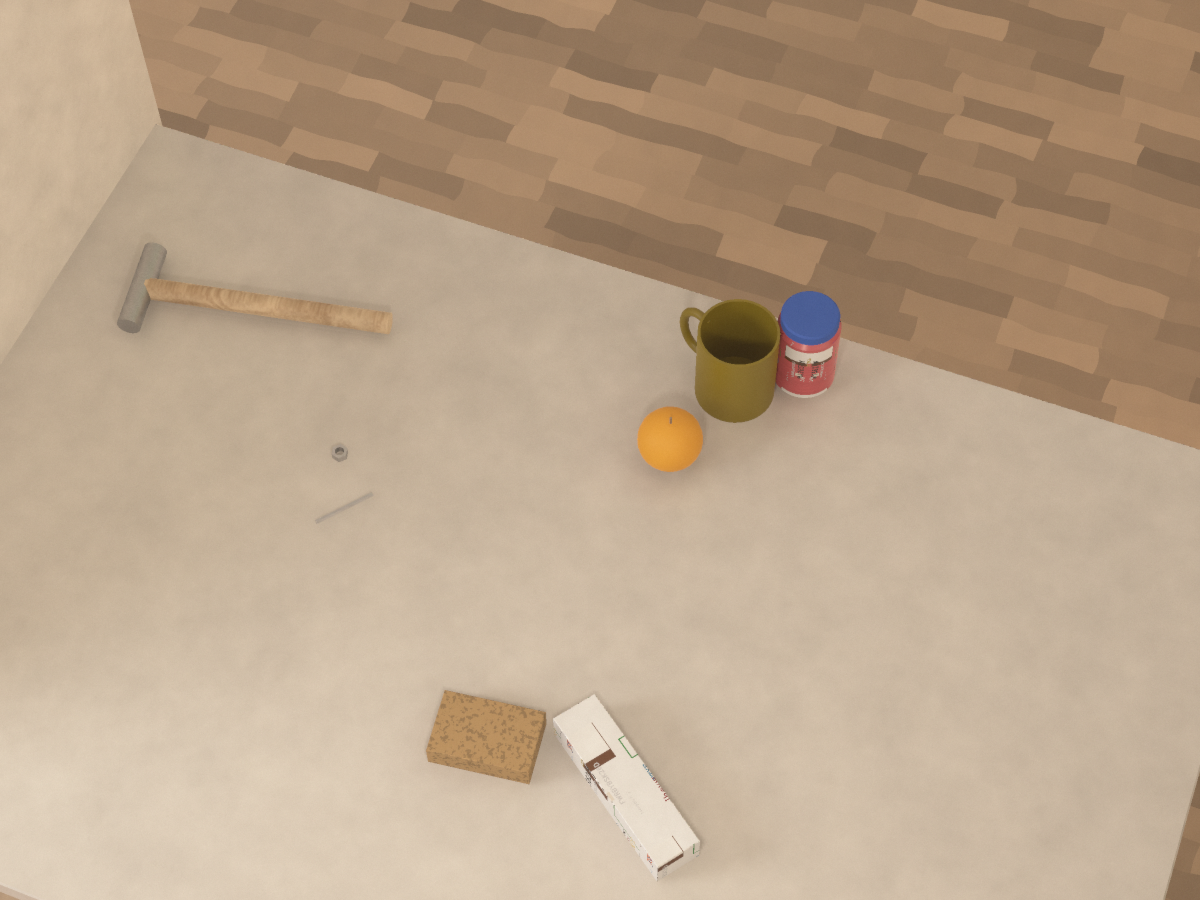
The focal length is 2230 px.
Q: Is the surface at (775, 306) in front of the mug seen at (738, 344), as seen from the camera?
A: No
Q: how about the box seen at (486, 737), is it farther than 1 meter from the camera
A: Yes
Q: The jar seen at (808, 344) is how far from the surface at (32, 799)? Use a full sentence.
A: As the crow flies, the surface at (32, 799) to the jar seen at (808, 344) is 0.93 meters.
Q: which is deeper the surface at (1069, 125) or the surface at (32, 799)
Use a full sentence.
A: From the camera's viewpoint, the farther of the surface at (1069, 125) and the surface at (32, 799) is the surface at (1069, 125).
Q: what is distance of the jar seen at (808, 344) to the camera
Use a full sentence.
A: The photo places the jar seen at (808, 344) at a depth of 2.39 meters.
